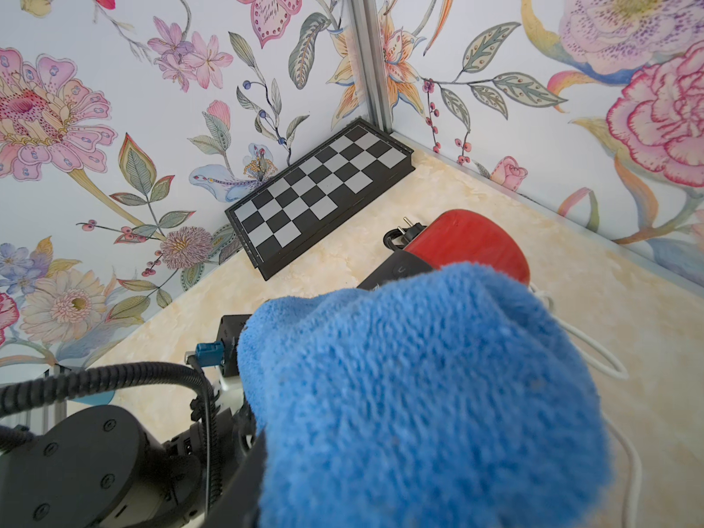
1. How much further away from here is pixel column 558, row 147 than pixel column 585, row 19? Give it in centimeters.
9.9 centimetres
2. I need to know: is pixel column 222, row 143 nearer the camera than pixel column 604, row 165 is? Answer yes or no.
No
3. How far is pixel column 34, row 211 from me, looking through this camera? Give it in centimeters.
36.9 centimetres
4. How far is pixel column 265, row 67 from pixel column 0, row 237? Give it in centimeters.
42.0 centimetres
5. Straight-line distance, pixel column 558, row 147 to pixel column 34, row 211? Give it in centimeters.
68.6 centimetres
